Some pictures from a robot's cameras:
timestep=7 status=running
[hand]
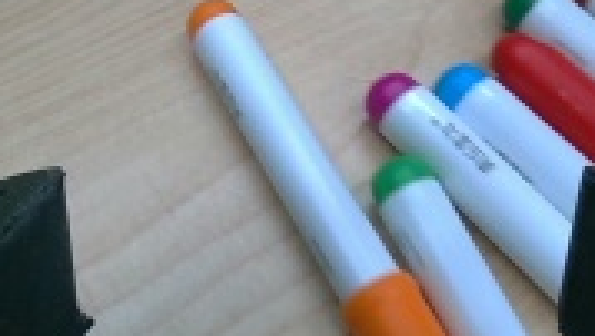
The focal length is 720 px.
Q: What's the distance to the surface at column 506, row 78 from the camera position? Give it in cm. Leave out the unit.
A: 19
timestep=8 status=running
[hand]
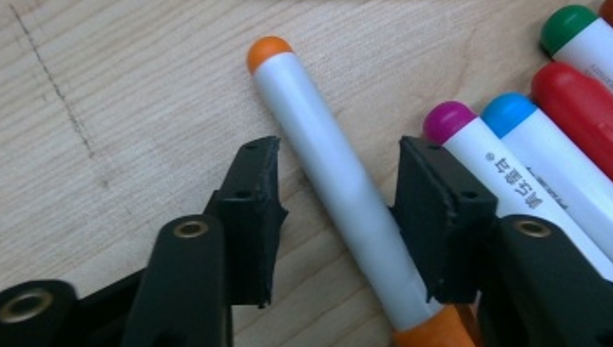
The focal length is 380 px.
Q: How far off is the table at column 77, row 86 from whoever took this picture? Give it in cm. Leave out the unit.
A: 12
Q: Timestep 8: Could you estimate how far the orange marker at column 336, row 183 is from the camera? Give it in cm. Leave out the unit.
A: 10
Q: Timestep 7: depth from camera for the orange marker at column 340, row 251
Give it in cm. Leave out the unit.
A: 16
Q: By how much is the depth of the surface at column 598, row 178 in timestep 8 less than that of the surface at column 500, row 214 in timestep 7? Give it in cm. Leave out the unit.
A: 6
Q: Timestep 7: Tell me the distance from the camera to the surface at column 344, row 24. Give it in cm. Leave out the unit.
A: 20
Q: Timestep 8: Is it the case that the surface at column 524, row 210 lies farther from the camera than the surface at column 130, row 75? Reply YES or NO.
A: NO
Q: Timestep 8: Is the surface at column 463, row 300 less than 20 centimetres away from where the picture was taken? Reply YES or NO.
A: YES
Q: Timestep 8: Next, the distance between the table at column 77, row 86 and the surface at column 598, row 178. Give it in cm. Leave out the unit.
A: 16
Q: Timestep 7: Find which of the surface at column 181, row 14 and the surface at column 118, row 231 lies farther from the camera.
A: surface at column 181, row 14
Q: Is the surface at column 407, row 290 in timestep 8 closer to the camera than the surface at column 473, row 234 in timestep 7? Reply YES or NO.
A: YES
